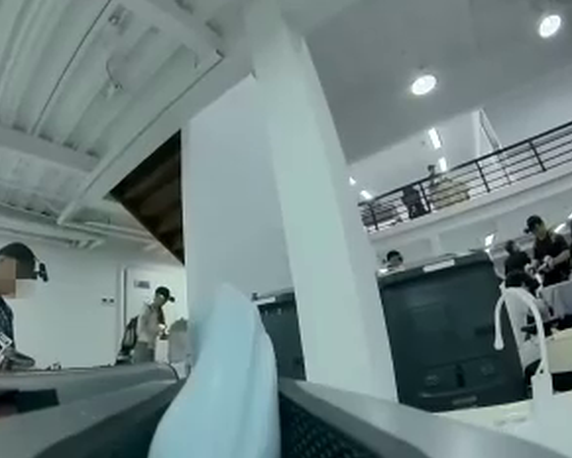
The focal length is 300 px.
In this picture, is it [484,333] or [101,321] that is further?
[101,321]

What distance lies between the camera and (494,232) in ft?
14.384

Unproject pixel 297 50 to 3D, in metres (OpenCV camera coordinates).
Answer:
(0.067, -0.796, 1.224)

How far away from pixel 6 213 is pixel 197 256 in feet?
9.406

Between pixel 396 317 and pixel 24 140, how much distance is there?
2.776 meters

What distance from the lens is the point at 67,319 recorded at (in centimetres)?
294.6

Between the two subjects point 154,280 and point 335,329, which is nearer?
point 335,329

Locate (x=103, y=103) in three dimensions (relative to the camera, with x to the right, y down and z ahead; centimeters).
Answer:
(-127.9, -91.3, 179.6)

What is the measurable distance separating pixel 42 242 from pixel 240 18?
3.384 metres

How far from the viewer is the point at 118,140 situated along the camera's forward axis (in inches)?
78.30

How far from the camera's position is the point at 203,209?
165.5cm

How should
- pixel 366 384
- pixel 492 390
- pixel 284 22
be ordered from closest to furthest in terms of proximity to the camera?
pixel 366 384
pixel 492 390
pixel 284 22

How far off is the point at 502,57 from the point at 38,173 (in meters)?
6.917

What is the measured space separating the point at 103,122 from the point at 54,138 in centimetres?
49.4

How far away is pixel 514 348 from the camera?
96.2 centimetres

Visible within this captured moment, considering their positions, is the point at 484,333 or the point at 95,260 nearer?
the point at 484,333

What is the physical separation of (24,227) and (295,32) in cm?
344.1

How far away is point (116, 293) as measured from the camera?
11.659 ft

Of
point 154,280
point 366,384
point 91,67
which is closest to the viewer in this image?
point 366,384

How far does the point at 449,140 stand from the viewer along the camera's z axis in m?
5.455

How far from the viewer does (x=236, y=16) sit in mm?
1461

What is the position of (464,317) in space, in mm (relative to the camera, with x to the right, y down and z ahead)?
(702, 337, 1065)

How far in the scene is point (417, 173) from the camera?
572.9 cm
